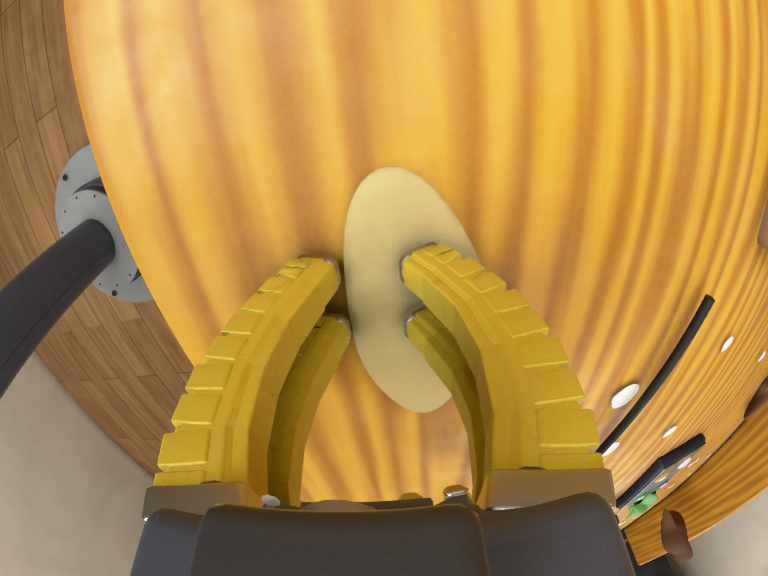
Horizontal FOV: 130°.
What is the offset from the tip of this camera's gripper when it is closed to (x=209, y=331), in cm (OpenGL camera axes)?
(-8.6, -1.8, -1.1)

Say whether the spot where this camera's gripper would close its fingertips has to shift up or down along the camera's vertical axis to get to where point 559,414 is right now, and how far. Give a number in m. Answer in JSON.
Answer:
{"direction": "down", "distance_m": 0.022}

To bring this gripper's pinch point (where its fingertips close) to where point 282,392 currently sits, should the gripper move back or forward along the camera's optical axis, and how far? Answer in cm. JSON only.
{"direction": "back", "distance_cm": 3.2}

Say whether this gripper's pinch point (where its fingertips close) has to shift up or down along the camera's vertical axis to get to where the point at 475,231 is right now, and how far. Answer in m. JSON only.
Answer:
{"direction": "up", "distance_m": 0.029}

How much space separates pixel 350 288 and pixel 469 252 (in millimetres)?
55

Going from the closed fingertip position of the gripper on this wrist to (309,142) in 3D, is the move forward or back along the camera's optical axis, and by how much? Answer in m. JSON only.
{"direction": "back", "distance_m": 0.032}

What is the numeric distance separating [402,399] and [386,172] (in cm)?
12.8

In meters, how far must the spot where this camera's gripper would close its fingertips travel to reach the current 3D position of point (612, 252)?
0.132

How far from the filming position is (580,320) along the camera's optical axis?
0.179m

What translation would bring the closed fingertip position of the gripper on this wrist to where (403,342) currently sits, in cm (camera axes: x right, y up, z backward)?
(1.4, -2.2, -1.8)

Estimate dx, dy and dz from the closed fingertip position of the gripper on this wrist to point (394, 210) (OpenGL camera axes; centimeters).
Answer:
(0.8, 3.5, 1.8)

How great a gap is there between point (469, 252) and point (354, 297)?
5.5 centimetres

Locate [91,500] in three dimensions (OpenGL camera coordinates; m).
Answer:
(-1.652, -1.200, -1.117)

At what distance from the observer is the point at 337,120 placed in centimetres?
11.1

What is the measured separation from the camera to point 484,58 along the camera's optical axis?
0.333ft

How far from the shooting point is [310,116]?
0.109m

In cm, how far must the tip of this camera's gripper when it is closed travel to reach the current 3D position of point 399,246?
2.6

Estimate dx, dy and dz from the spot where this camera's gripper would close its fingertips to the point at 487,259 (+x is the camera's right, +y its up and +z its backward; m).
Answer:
(0.052, 0.018, -0.003)

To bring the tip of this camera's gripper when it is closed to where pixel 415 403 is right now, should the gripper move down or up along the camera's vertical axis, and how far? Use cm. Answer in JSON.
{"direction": "down", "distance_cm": 6.4}

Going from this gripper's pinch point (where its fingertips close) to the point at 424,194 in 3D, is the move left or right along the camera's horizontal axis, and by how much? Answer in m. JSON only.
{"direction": "right", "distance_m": 0.020}
